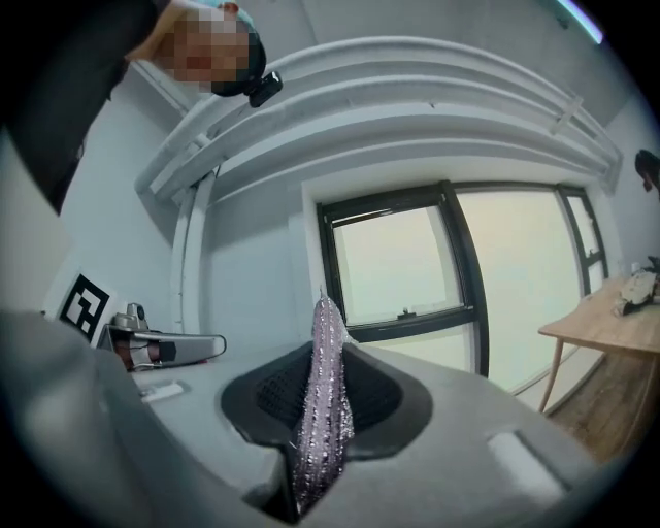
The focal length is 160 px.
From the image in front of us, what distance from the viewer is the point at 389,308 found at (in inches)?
37.58

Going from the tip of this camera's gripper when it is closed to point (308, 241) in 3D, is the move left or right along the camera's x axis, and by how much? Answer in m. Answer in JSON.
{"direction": "left", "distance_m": 0.110}

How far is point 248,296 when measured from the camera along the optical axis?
769mm

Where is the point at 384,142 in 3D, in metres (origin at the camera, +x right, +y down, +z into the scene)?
(0.309, -0.722, 0.761)

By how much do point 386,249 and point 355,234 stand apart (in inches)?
9.20

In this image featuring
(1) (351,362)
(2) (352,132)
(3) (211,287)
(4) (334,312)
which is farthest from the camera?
(3) (211,287)

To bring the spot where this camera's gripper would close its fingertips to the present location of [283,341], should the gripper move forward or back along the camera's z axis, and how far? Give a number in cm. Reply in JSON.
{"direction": "forward", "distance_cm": 57.7}

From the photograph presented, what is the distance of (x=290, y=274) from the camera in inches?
28.92

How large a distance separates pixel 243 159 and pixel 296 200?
0.48 meters

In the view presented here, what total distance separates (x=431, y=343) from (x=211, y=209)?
179.3cm

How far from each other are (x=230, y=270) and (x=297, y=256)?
45.2 centimetres

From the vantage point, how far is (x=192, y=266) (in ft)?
2.17

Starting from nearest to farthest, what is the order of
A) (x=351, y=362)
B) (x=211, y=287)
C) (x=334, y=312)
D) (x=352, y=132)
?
1. (x=351, y=362)
2. (x=334, y=312)
3. (x=352, y=132)
4. (x=211, y=287)

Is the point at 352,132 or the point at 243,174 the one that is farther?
the point at 243,174

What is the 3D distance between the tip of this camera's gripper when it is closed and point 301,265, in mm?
634

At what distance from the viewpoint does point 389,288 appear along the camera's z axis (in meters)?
0.97

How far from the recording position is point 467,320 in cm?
75.7

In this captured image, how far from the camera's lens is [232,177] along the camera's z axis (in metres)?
0.90

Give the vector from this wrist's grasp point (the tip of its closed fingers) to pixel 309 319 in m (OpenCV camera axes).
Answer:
(-0.093, 0.194, 0.564)

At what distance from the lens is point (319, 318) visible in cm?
10.7

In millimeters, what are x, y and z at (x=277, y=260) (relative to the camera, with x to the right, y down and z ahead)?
(-276, -19, 764)

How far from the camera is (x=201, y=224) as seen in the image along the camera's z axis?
2.415 feet

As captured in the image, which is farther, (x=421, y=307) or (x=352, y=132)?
(x=421, y=307)

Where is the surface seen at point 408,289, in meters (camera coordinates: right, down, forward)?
(0.500, 0.164, 0.946)

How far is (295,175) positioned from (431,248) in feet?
3.24

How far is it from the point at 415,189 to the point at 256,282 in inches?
46.61

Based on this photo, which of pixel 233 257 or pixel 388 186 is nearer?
pixel 233 257
